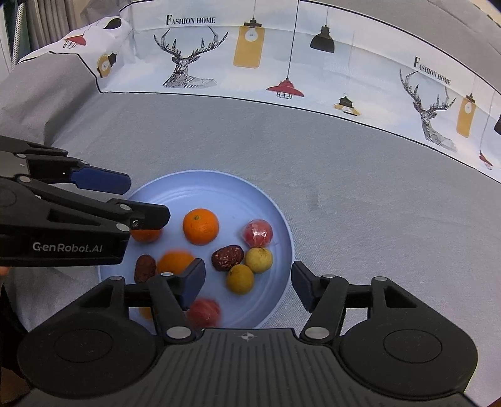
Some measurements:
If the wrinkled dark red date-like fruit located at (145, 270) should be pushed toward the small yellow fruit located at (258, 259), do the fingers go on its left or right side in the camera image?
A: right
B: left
B

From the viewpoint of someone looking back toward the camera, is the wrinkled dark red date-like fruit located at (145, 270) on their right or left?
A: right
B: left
A

